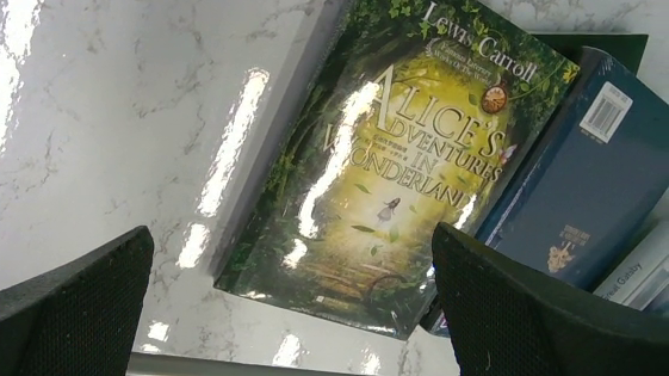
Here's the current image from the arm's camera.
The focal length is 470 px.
Suppose a camera move to centre the plastic-wrapped navy book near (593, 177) is too large. Which side of centre will the plastic-wrapped navy book end up on, left or right?
left
Does dragging the plastic-wrapped navy book rightward take it away from the middle of the image?
yes
